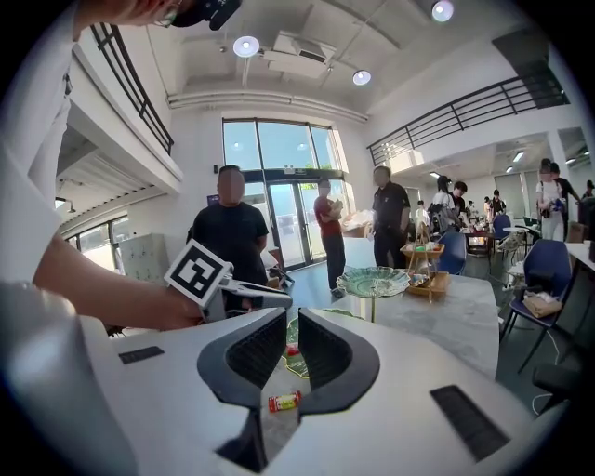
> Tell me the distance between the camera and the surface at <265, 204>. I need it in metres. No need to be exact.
3.3
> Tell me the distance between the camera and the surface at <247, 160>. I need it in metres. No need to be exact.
3.0
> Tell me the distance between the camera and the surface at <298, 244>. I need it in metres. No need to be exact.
3.6
